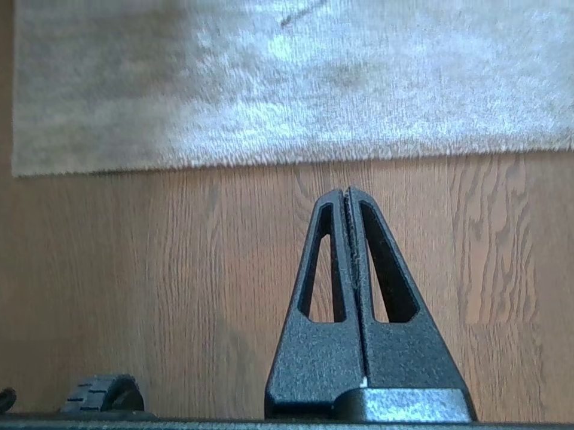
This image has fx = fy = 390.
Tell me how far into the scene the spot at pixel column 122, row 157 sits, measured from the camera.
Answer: 0.658 meters
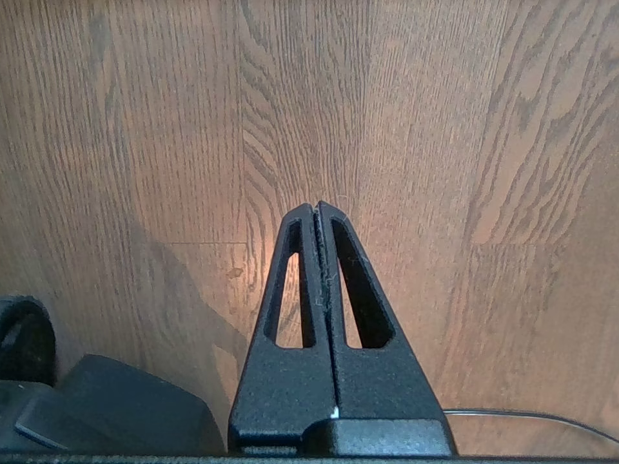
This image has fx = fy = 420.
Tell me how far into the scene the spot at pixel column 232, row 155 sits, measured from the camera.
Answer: 0.435 meters
